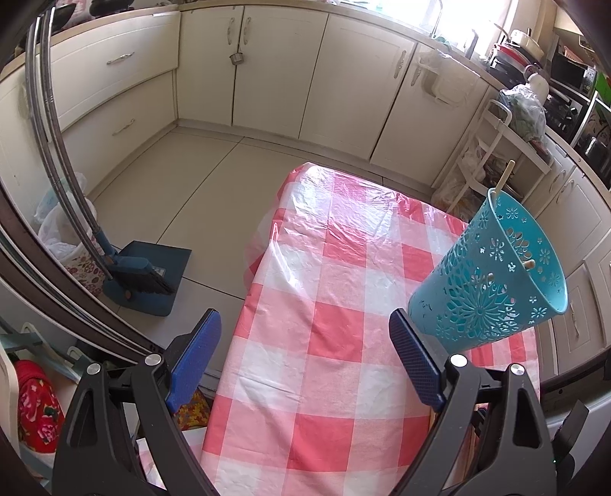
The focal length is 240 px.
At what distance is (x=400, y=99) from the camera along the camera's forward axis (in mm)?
799

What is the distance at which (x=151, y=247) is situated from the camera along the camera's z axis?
2.204 feet

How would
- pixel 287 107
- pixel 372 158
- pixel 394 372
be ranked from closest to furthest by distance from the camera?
pixel 394 372 → pixel 287 107 → pixel 372 158

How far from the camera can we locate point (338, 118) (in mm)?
956

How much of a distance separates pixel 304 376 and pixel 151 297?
0.553m

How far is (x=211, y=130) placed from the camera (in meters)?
1.122

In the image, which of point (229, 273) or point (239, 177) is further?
point (239, 177)

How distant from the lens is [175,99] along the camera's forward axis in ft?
3.147

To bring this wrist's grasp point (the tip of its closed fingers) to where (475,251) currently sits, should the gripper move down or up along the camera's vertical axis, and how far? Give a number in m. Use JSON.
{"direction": "up", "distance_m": 0.032}

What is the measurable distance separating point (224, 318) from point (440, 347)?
62.7cm

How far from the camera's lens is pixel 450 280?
0.595 feet

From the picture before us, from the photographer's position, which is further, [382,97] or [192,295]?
[382,97]

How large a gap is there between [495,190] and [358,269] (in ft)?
0.575

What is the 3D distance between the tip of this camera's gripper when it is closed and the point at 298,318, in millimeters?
95

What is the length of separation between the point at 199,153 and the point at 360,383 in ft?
3.816

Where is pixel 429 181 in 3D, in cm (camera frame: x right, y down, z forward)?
(66.4, -34.9, 107.8)

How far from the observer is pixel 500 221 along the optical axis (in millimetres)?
189

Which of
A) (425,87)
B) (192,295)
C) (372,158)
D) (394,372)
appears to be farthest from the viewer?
(372,158)

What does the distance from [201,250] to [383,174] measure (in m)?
0.946

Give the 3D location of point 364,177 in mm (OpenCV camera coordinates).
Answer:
(308, -353, 1120)

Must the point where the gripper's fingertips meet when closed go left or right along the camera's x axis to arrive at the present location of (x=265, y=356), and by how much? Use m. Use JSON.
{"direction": "left", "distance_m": 0.033}

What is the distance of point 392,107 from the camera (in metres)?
0.842

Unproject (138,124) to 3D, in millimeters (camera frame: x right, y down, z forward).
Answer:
(-787, -583, 795)

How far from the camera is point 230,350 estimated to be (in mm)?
185

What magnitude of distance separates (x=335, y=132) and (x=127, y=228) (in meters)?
0.993

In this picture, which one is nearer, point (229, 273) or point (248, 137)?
point (229, 273)

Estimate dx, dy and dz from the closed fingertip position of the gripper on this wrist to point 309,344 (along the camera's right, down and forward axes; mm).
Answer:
(5, 56, 75)
